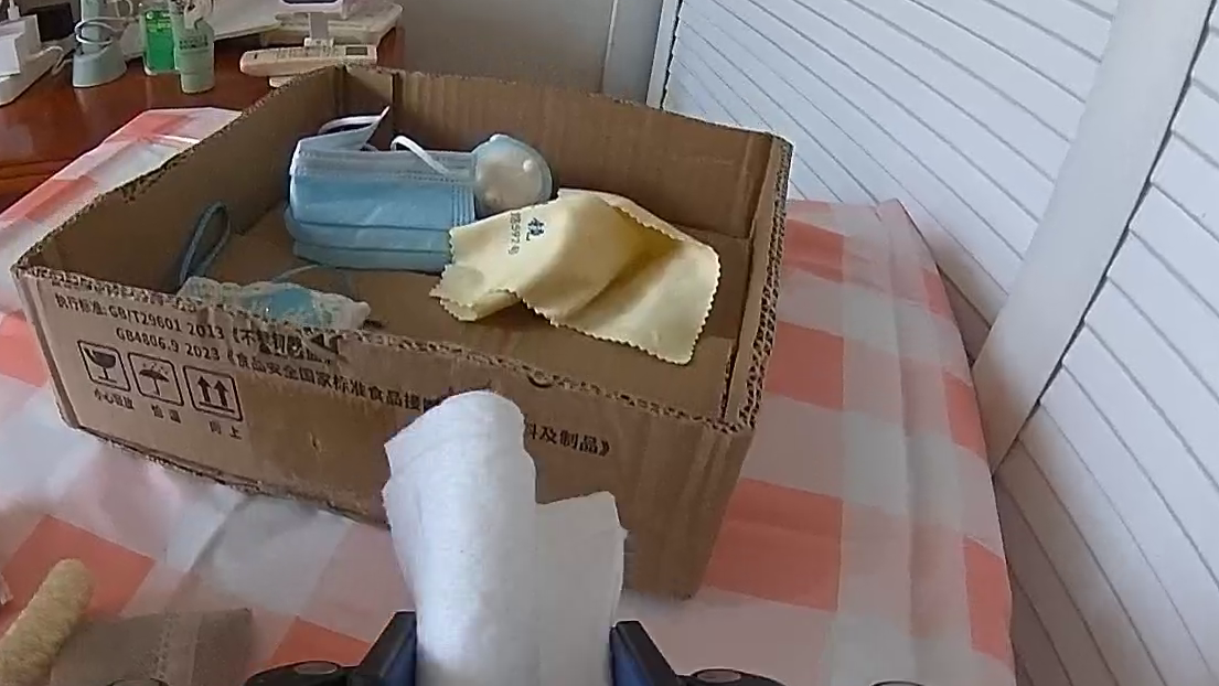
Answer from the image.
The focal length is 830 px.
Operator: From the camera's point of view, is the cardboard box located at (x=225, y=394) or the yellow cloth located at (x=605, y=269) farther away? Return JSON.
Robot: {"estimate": "yellow cloth"}
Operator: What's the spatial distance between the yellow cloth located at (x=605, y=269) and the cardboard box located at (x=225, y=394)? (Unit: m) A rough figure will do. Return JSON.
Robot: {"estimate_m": 0.17}
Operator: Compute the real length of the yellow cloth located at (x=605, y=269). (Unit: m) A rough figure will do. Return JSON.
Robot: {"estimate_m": 0.12}
